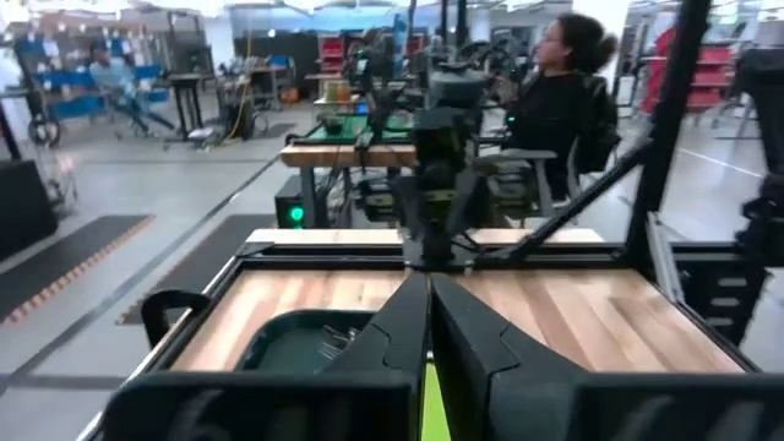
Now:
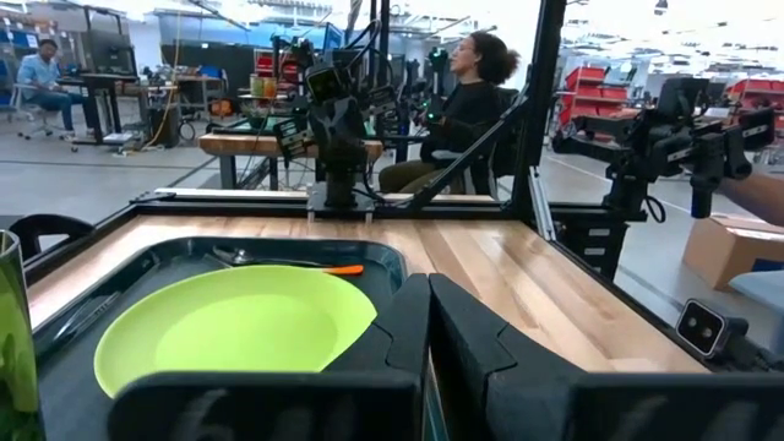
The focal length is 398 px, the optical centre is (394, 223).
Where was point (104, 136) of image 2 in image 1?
[189, 133]
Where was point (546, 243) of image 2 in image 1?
[673, 305]
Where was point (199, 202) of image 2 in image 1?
[297, 255]
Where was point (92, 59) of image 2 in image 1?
[175, 58]
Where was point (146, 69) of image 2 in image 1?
[221, 65]
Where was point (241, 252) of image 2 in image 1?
[349, 329]
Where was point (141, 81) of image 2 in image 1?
[218, 77]
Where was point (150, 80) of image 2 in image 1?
[225, 76]
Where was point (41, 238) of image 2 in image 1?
[167, 312]
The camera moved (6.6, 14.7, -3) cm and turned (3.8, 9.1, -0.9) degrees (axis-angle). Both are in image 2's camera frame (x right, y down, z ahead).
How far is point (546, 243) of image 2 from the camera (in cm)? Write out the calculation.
Match in image 1: (673, 305)
Lens distortion: small
Corrected for the turn = (673, 305) rotated by (-3.8, -9.1, 0.9) degrees = (590, 328)
Disparity in y = 328 − 243 = 85 px
Pixels from centre = 328 − 223 = 105 px
Depth = (focal length × move down − pixels from centre × move ahead) ÷ disparity = (398 × 14.7 − 105 × (-3)) ÷ 85 = (5850.6 − (-315)) ÷ 85 = 6165.6 ÷ 85 = 72.5 cm
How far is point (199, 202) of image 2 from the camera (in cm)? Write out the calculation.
Match in image 1: (297, 255)
Lens distortion: small
Corrected for the turn = (297, 255) rotated by (-3.8, -9.1, 0.9) degrees = (225, 282)
Disparity in y = 282 − 202 = 80 px
Pixels from centre = 282 − 223 = 59 px
Depth = (focal length × move down − pixels from centre × move ahead) ÷ disparity = (398 × 14.7 − 59 × (-3)) ÷ 80 = (5850.6 − (-177)) ÷ 80 = 6027.6 ÷ 80 = 75.3 cm
